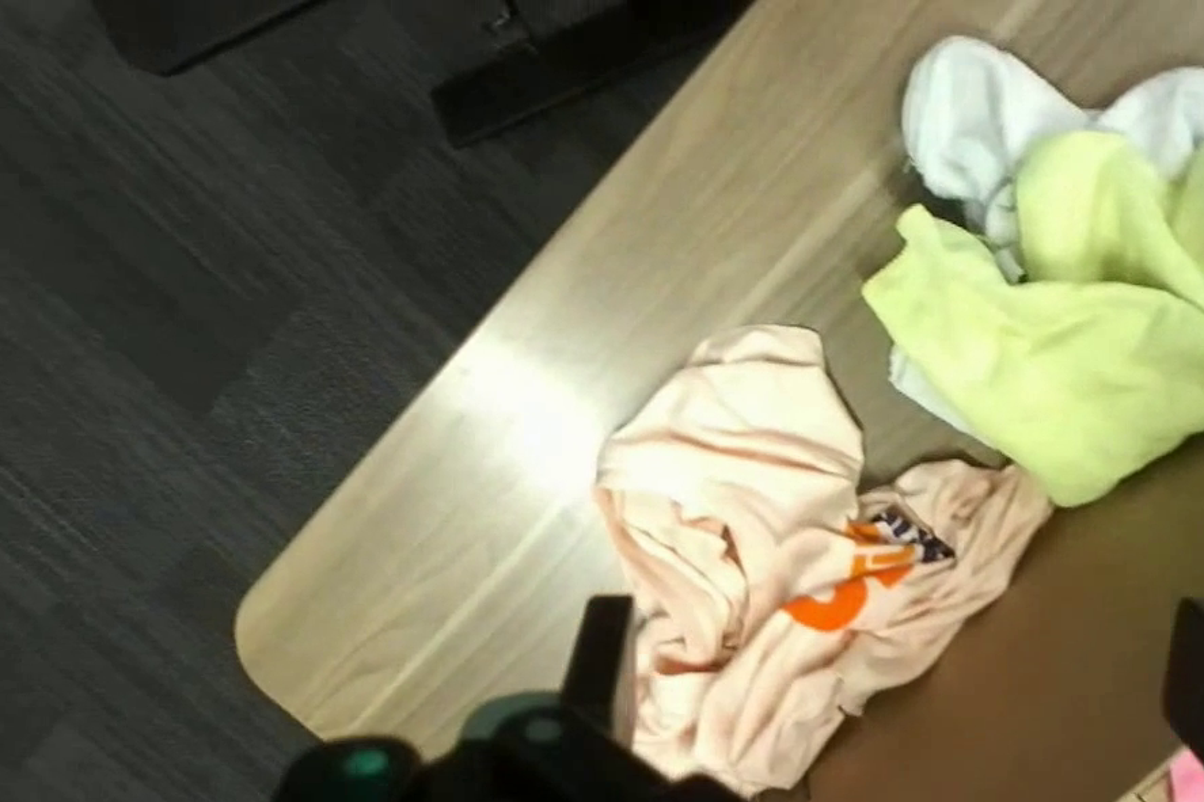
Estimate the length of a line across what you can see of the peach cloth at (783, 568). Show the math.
Real span ≈ 21.5 cm
Endpoints: (630, 423), (903, 682)
Span in pixels = √((903 - 630)² + (682 - 423)²) = 376 px
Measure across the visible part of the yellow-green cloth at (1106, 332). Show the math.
Real span ≈ 16.3 cm
Endpoints: (1018, 175), (1171, 448)
Span in pixels = √((1171 - 1018)² + (448 - 175)²) = 313 px
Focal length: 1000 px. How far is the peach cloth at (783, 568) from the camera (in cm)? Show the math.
Distance from the camera = focal length · real span / span in pixels = 1000 · 21.5 / 376 = 57.2 cm
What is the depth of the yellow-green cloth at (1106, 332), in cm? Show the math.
Distance from the camera = focal length · real span / span in pixels = 1000 · 16.3 / 313 = 52.1 cm
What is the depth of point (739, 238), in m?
0.58
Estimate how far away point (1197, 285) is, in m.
0.49
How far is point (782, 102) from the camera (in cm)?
56.6
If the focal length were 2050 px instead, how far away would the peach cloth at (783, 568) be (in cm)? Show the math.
Distance from the camera = focal length · real span / span in pixels = 2050 · 21.5 / 376 = 117.2 cm
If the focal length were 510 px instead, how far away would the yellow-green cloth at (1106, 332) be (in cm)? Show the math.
Distance from the camera = focal length · real span / span in pixels = 510 · 16.3 / 313 = 26.6 cm
